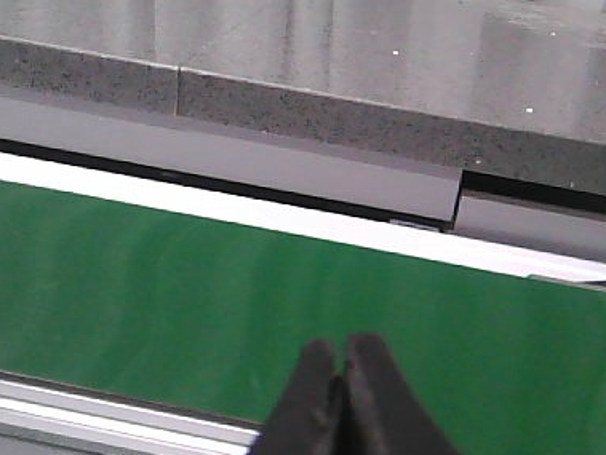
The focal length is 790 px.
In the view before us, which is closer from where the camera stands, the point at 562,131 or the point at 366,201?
the point at 562,131

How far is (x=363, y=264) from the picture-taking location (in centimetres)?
40.3

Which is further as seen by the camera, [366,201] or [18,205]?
[366,201]

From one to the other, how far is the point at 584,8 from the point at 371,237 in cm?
68.0

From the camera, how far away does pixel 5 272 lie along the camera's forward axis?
0.360m

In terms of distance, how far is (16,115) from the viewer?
630mm

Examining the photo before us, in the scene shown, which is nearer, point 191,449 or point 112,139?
point 191,449

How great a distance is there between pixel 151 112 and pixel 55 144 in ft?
0.307

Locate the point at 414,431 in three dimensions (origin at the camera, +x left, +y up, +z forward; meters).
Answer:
(-0.012, -0.022, 0.086)

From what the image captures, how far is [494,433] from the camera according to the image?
301 millimetres

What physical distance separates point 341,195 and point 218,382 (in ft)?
1.061

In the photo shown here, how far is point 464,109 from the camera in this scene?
0.580 m

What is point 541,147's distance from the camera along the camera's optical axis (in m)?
0.555

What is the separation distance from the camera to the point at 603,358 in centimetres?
35.4

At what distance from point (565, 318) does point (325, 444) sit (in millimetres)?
320

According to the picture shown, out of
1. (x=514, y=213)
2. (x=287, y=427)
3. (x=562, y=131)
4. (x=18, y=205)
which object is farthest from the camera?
(x=514, y=213)

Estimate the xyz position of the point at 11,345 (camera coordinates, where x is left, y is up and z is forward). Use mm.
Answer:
(112, -45, 315)

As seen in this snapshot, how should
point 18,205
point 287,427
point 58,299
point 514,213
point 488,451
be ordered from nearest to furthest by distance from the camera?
point 287,427 → point 488,451 → point 58,299 → point 18,205 → point 514,213

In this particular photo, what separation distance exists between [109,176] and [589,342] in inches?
15.62

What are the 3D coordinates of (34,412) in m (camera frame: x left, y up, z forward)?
(0.099, -0.068, 0.303)

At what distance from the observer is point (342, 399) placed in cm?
9.4

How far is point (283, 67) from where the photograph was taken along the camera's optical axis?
61.2 centimetres

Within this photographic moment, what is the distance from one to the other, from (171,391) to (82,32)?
16.21 inches
